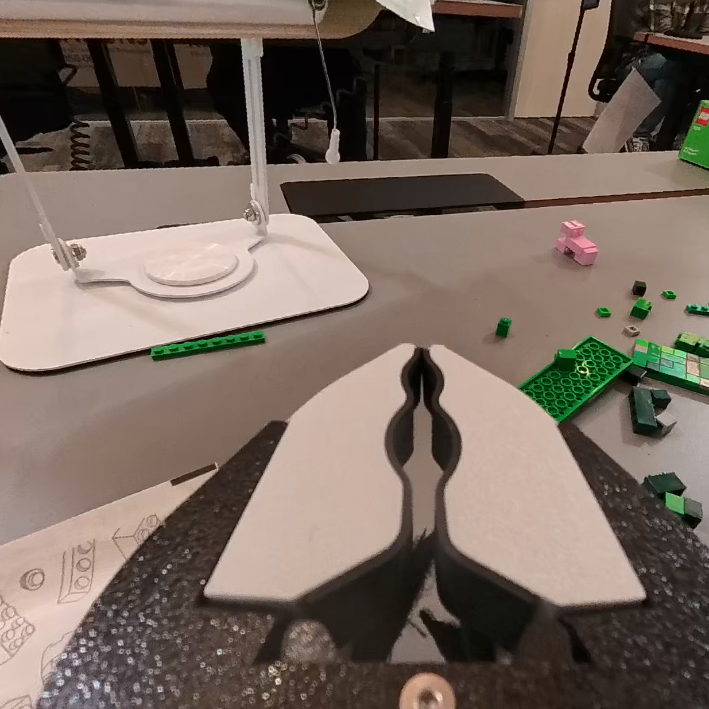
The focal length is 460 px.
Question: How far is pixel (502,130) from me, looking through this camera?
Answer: 3.68 m.

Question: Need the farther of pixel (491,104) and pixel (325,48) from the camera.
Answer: Pixel (491,104).

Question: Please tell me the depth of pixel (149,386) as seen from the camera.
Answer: 0.27 m.

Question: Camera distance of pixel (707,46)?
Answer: 1.93 m.

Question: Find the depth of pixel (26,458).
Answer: 0.24 m.

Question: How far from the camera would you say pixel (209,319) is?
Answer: 0.32 m.

